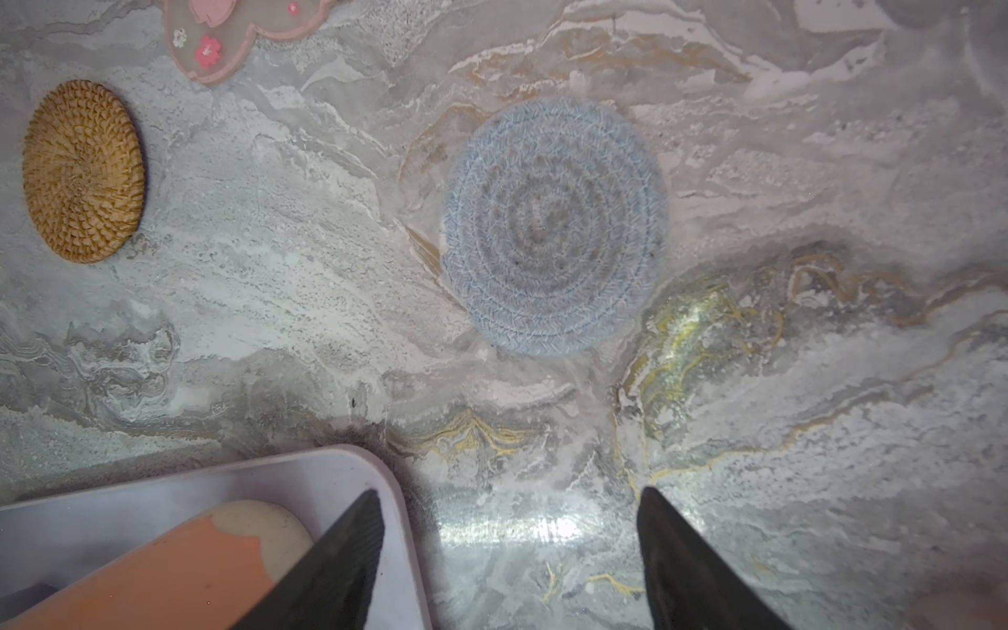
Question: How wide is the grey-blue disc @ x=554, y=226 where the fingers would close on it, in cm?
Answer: 10.3 centimeters.

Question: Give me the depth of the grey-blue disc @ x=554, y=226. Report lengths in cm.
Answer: 16.5 centimeters.

